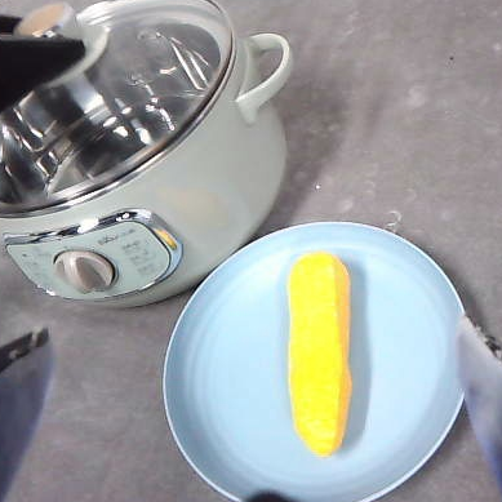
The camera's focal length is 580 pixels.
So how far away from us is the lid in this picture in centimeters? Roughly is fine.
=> 53cm
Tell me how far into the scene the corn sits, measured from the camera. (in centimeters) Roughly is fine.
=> 38cm
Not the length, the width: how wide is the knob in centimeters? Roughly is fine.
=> 4cm
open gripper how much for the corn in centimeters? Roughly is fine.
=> 4cm
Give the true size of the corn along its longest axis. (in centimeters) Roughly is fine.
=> 13cm
